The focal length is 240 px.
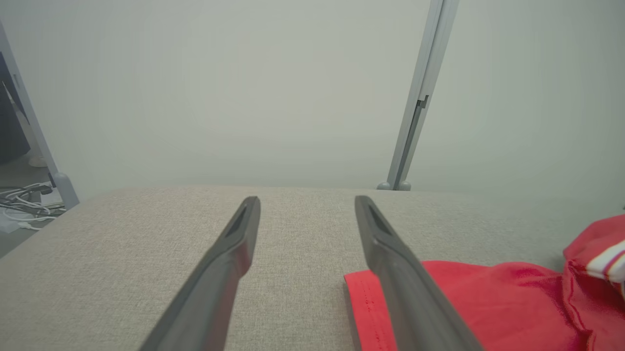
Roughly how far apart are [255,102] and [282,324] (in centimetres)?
54.2

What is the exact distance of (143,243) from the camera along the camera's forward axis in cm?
26.9

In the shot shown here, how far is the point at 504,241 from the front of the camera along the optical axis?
0.309m

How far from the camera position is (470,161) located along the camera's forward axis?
74.3 centimetres

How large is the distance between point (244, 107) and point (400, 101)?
411mm

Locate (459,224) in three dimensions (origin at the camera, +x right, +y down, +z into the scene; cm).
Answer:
(21.1, 5.3, 34.1)

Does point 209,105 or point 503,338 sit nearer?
point 503,338

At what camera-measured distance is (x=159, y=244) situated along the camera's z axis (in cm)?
26.6

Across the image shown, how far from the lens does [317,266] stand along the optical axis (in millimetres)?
250

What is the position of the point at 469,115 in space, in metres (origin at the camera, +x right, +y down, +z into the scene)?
(0.447, -0.207, 0.671)

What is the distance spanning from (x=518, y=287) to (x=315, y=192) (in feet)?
0.927

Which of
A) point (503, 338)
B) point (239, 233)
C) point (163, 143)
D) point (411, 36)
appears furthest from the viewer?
point (163, 143)

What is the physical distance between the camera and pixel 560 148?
738 mm

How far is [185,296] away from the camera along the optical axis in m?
0.060

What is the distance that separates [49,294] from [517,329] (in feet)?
1.304

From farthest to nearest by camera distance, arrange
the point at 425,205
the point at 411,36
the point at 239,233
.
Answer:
the point at 411,36 > the point at 425,205 > the point at 239,233

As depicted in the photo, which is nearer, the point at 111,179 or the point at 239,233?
the point at 239,233

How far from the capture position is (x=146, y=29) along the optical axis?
0.511 metres

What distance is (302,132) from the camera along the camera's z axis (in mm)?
653

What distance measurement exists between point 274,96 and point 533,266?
0.580 m

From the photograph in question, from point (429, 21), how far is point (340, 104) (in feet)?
0.920

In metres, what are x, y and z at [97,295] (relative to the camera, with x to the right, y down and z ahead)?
(-0.193, 0.097, 0.207)

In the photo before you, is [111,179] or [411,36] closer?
[411,36]
